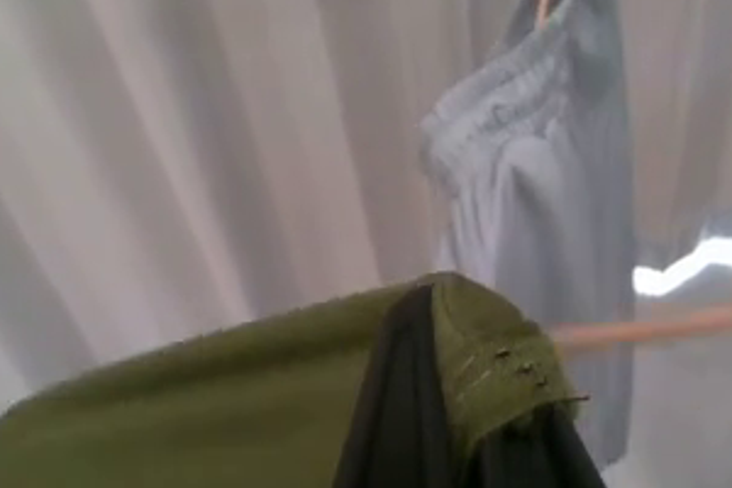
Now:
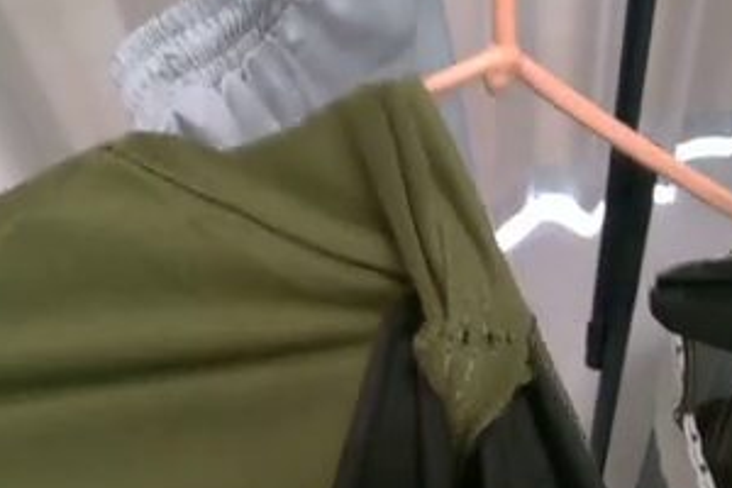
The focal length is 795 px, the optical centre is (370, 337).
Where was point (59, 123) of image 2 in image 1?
[247, 120]
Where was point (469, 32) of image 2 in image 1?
[666, 63]
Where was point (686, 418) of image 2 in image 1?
out of view
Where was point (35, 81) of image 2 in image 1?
[231, 79]
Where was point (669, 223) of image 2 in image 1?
out of view
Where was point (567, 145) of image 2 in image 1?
out of view
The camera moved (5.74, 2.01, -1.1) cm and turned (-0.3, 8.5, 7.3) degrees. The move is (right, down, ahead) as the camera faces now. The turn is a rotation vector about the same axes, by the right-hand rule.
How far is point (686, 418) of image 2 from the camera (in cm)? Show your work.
Match in image 1: out of view, so can't triangulate
Depth ≈ 79.7 cm
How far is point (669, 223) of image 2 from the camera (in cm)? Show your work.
Match in image 1: out of view, so can't triangulate
Depth ≈ 174.7 cm
